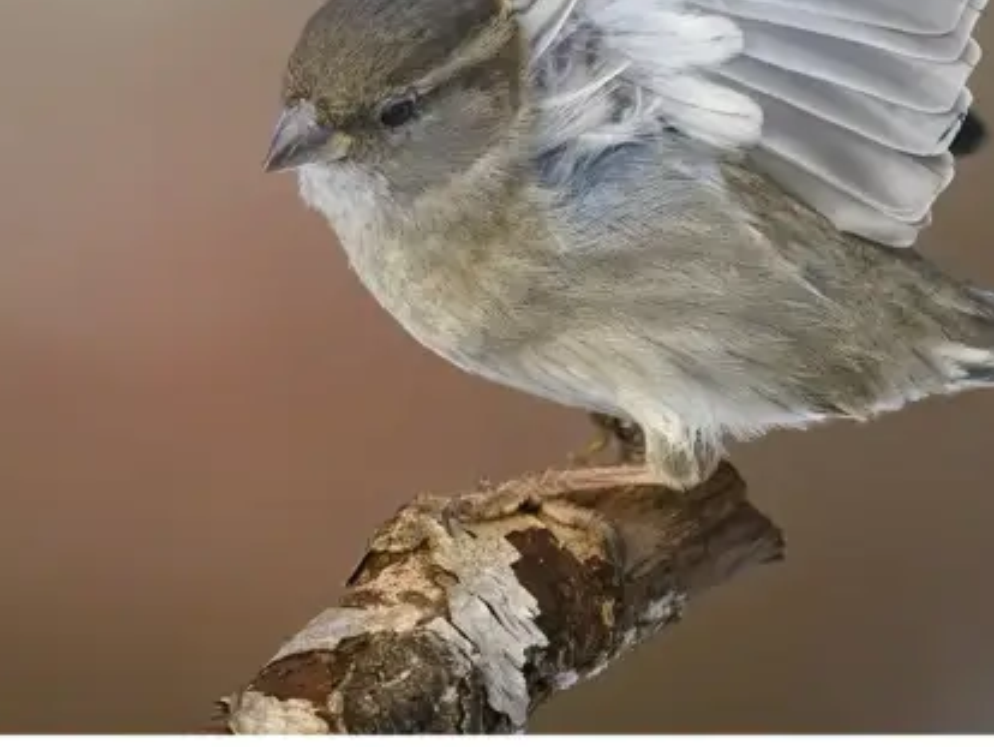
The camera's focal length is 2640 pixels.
**Question:** closer one? the spot at (x=959, y=541) / the tree branch
**Answer:** tree branch

**Question:** what depth is the bird at
(in centimetres)
**Answer:** 35.5

**Question:** Work out how far the spot at (x=87, y=443) is from the camera's viewpoint. (in centimetres)
**Answer:** 48.1

**Question:** Using depth, how far is the spot at (x=668, y=438) from the tree branch at (x=503, y=604) (centimetres)?
**Answer:** 3.9

**Question:** How far from the camera would you say the spot at (x=707, y=524) is (centimetres)?
**Answer:** 38.9

**Question:** Please report the distance between the lens and the spot at (x=668, y=438). (in centimetres)
**Answer:** 37.7

